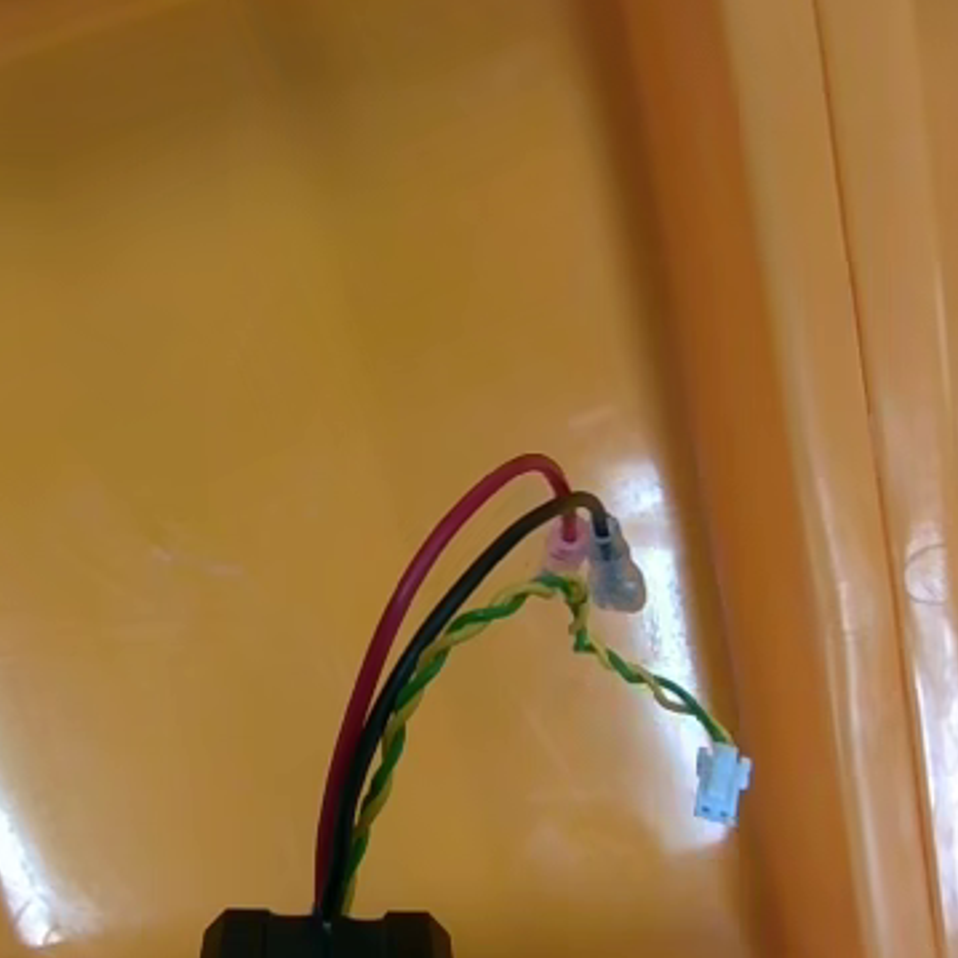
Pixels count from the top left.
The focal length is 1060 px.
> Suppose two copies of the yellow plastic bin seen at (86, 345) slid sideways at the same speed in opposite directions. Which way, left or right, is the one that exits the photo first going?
Left
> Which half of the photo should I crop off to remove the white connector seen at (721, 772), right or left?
Right
